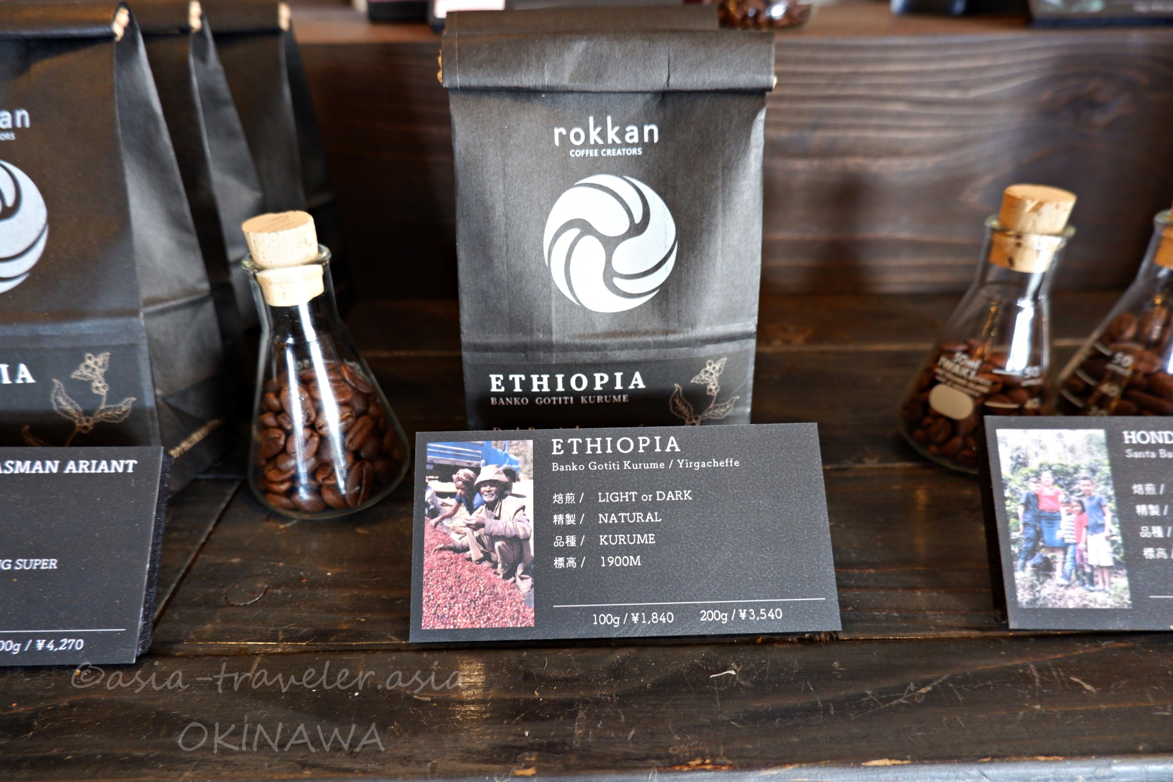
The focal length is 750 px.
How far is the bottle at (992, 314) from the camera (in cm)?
24.6
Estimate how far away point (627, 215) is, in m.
0.217
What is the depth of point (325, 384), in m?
0.208
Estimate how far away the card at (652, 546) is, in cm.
20.2
